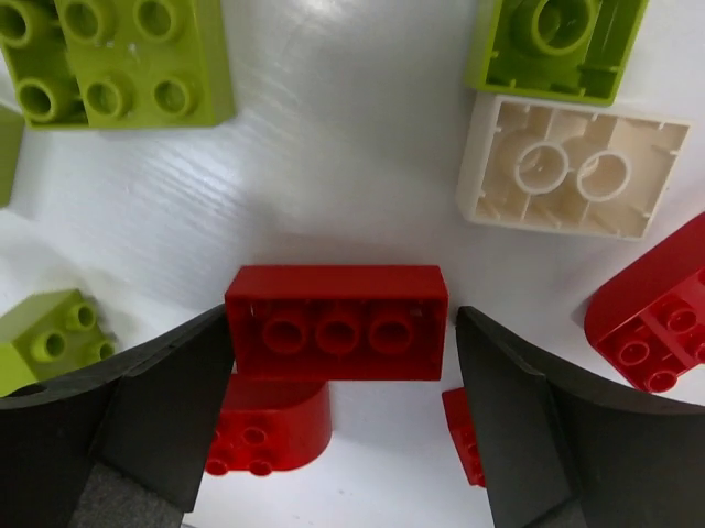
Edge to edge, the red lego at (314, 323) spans 34 millimetres.
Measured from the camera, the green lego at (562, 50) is 94 millimetres away.
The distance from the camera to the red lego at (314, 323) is 127 millimetres.
